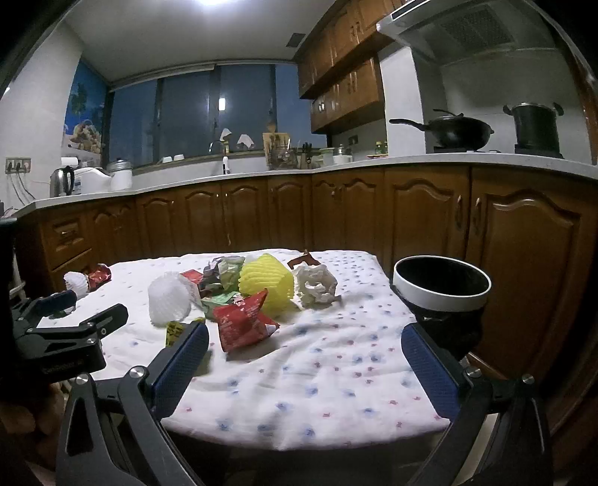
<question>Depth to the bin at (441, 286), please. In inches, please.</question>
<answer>around 18.1in</answer>
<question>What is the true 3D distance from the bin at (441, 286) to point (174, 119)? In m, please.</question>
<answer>around 2.672m</answer>
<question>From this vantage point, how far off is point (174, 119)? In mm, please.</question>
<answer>around 1844mm</answer>
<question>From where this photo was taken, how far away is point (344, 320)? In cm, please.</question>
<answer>around 30.3cm</answer>
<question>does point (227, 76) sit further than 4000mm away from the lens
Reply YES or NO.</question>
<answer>NO</answer>
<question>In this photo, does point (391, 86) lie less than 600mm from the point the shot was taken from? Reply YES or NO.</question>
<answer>NO</answer>
